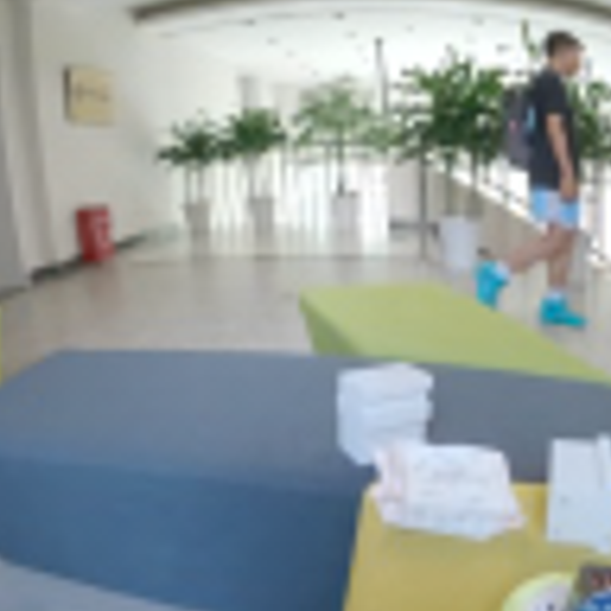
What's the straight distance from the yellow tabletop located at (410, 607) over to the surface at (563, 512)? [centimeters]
They're about 17.8 cm apart.
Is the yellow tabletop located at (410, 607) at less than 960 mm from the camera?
yes
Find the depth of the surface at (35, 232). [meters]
Depth: 4.701 m.
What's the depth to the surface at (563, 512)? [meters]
I'd estimate 0.460 m.
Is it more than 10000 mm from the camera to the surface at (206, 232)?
no
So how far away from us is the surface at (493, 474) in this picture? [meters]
The camera is 0.532 m from the surface at (493, 474).
